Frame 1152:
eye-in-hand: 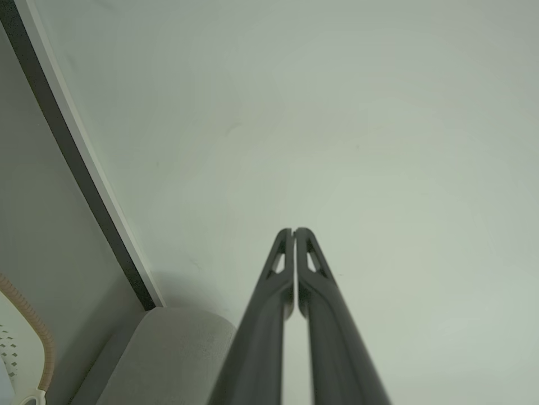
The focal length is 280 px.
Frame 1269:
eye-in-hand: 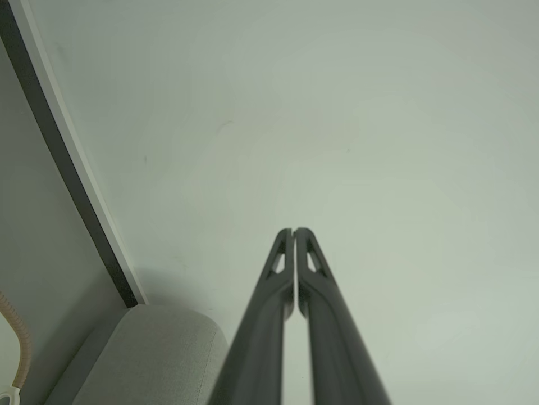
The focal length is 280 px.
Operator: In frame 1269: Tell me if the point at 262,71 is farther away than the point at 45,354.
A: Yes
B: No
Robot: B: No
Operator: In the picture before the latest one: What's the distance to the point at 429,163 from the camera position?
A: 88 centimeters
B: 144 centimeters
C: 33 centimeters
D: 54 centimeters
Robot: D: 54 centimeters
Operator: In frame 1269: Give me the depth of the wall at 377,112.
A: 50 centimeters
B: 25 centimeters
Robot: A: 50 centimeters
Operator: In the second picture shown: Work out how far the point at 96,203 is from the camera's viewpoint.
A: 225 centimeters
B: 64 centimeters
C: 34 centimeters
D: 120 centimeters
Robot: B: 64 centimeters
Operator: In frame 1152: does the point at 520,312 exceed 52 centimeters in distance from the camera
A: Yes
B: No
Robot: A: Yes
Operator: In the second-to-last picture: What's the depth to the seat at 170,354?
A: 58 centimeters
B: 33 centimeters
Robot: A: 58 centimeters
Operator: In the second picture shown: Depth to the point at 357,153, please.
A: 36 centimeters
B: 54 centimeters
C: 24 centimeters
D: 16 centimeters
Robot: B: 54 centimeters
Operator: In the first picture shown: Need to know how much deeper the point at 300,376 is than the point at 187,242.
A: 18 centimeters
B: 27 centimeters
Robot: B: 27 centimeters
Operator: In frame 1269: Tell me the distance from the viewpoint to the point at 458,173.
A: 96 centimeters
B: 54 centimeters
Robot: B: 54 centimeters
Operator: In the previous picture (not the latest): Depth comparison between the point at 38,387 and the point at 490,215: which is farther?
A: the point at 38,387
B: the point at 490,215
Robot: B: the point at 490,215
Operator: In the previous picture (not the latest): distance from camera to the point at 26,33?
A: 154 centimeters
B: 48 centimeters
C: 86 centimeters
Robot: B: 48 centimeters
